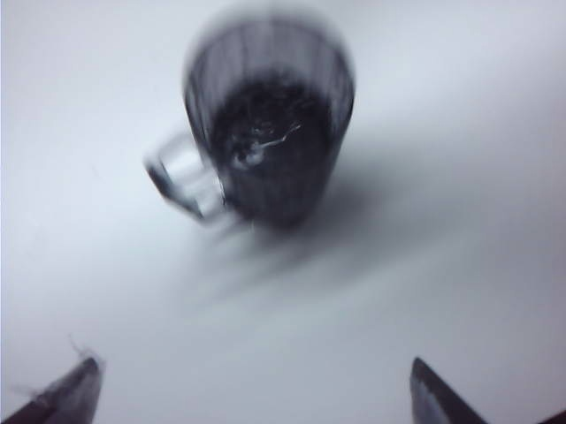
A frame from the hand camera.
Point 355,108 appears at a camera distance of 289 millimeters.
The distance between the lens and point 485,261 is 264 millimeters.
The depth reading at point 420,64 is 296 millimeters.
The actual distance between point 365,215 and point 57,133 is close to 223 millimeters.
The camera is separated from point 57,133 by 284 millimeters.
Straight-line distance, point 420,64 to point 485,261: 148 millimeters.
